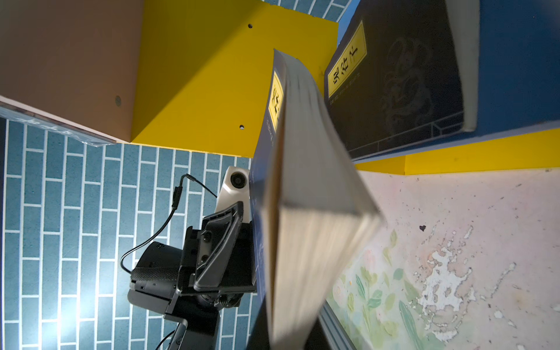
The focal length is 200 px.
how far forward must the claw go to be level with the book at (395, 99)
Roughly is fine. That'd be 10 centimeters.
Sideways move to line up with the book at (395, 99), please. Roughly is fine. Maybe 9 centimeters to the right.
